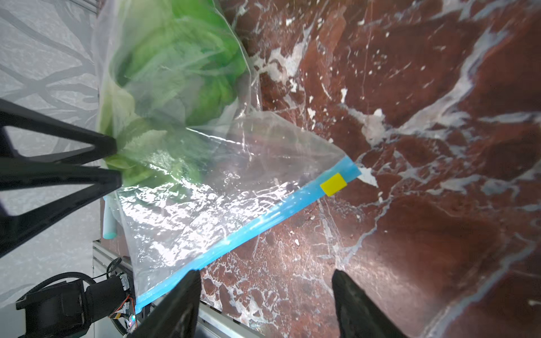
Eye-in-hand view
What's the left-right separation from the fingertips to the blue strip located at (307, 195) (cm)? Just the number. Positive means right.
2.8
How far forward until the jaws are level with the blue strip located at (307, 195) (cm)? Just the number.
4.6
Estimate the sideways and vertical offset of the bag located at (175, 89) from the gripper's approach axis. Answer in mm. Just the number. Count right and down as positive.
(-80, -73)
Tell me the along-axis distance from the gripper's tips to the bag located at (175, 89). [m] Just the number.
0.117
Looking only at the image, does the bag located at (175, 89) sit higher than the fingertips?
yes
